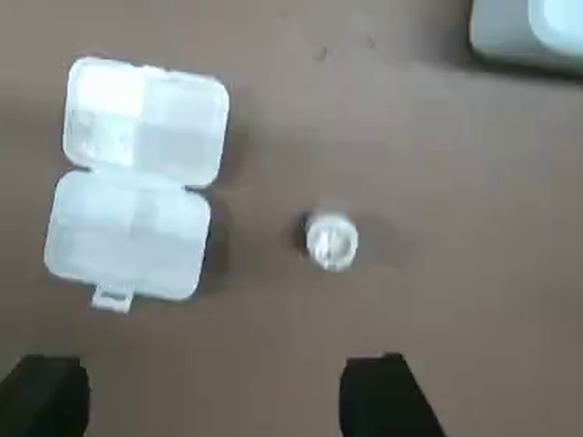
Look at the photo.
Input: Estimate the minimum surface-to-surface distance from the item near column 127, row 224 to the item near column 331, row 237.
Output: 66 mm.
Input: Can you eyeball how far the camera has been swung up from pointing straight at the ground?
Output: 12 degrees.
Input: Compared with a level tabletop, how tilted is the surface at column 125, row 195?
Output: 1 degree.
